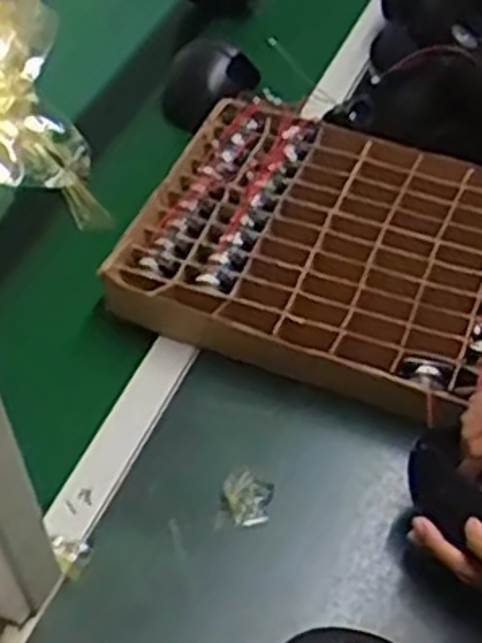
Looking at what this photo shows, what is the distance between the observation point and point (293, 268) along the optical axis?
0.906m

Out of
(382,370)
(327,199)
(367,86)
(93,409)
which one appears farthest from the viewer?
(93,409)

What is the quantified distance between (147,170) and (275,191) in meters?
0.235

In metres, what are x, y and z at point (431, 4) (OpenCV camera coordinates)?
(0.219, -0.362, 1.113)

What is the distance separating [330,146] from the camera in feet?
3.365

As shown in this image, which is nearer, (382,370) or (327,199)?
(382,370)

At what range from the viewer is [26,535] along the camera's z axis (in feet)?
2.207

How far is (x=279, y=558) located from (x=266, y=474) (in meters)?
0.077

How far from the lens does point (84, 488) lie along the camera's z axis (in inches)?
31.70

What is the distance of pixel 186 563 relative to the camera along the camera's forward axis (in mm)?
767

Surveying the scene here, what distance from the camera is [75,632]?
0.723 m

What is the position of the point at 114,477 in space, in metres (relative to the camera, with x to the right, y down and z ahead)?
(-0.108, 0.133, 0.802)

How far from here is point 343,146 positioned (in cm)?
102.5

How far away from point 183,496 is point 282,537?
0.091m

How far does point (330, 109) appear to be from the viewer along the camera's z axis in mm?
1088

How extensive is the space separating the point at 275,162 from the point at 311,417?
295 mm

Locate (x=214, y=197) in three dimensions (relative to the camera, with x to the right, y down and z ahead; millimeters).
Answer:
(-26, -124, 978)

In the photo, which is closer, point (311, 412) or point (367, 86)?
point (311, 412)

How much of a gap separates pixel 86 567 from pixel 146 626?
7.0cm

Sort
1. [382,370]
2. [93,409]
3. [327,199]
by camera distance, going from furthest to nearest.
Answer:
[93,409] → [327,199] → [382,370]

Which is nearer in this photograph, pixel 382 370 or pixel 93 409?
pixel 382 370

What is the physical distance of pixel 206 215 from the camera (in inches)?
37.77

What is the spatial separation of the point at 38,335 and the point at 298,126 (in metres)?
0.421
